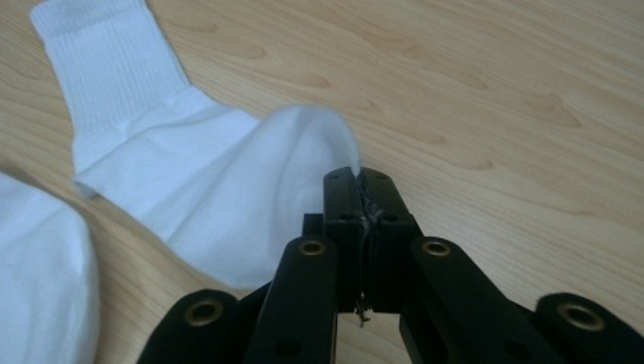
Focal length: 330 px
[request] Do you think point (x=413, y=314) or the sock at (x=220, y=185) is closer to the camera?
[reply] point (x=413, y=314)
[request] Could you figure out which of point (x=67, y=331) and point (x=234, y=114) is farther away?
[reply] point (x=234, y=114)
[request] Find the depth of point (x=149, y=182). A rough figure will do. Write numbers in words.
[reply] one hundred eighty-four millimetres
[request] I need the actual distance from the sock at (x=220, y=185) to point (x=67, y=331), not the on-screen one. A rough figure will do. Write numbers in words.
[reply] ninety-four millimetres
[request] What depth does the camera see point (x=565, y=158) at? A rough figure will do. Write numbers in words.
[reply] two hundred fifteen millimetres
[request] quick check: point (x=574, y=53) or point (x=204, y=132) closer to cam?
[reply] point (x=204, y=132)
